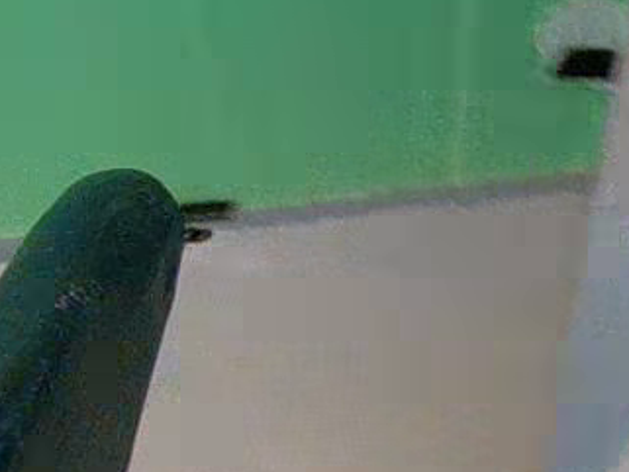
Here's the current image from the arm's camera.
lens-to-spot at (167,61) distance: 0.360 m
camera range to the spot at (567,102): 0.391 m
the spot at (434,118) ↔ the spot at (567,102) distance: 0.068 m
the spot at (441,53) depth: 0.367 m
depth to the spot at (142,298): 0.089 m
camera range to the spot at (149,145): 0.391 m
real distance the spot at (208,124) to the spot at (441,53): 0.117 m
